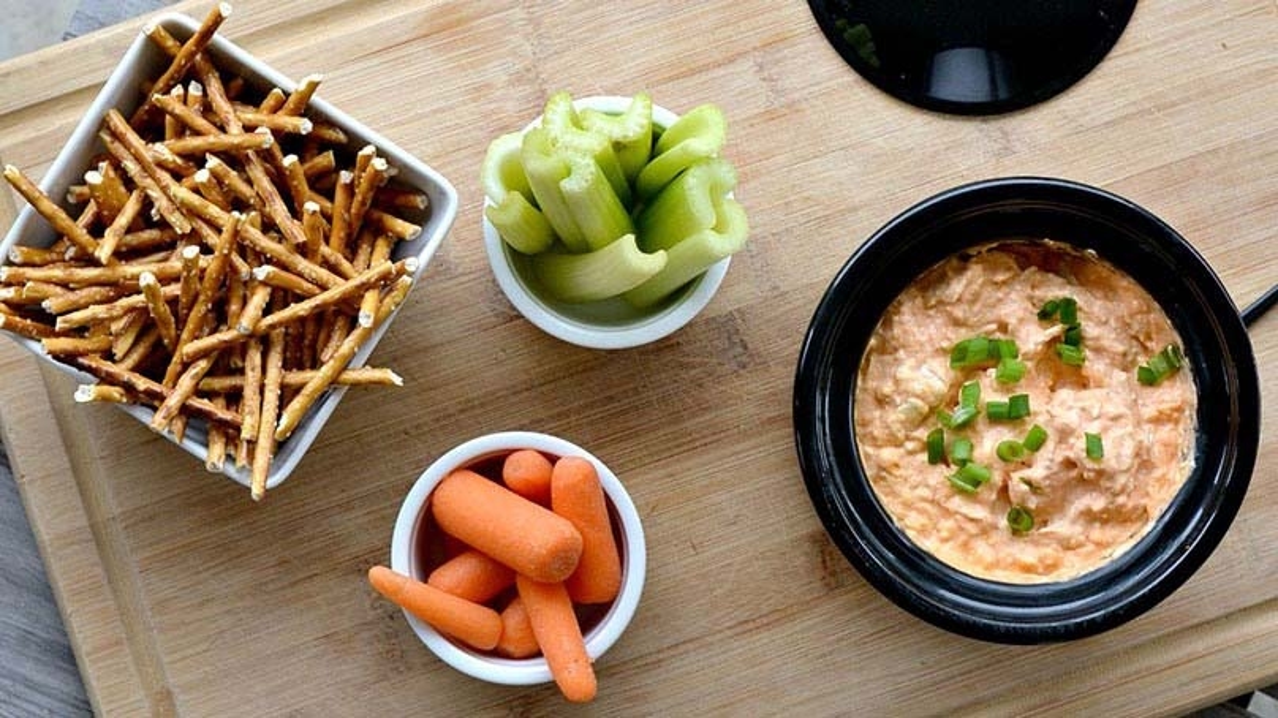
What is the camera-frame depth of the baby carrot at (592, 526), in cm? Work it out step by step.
Edge pixels: (569, 456), (598, 605)
Actual size across the line of sight ≈ 5.3 cm
Size in the image = √((598 - 569)² + (605 - 456)²) = 152 px
Focal length ≈ 1820 px
Distance from the camera = focal length × actual size / size in the image = 1820 × 5.3 / 152 = 63.5 cm
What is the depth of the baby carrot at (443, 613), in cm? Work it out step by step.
Edge pixels: (370, 583), (502, 636)
Actual size across the line of sight ≈ 4.9 cm
Size in the image = √((502 - 370)² + (636 - 583)²) = 142 px
Distance from the camera = focal length × actual size / size in the image = 1820 × 4.9 / 142 = 62.8 cm
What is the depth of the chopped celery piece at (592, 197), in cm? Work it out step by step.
Edge pixels: (571, 154), (613, 242)
Actual size across the line of sight ≈ 3.2 cm
Size in the image = √((613 - 571)² + (242 - 154)²) = 98 px
Distance from the camera = focal length × actual size / size in the image = 1820 × 3.2 / 98 = 59.4 cm
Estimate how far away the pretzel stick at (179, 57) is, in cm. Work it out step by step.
Edge pixels: (223, 3), (135, 124)
Actual size across the line of sight ≈ 5.0 cm
Size in the image = √((223 - 135)² + (124 - 3)²) = 150 px
Distance from the camera = focal length × actual size / size in the image = 1820 × 5.0 / 150 = 60.7 cm
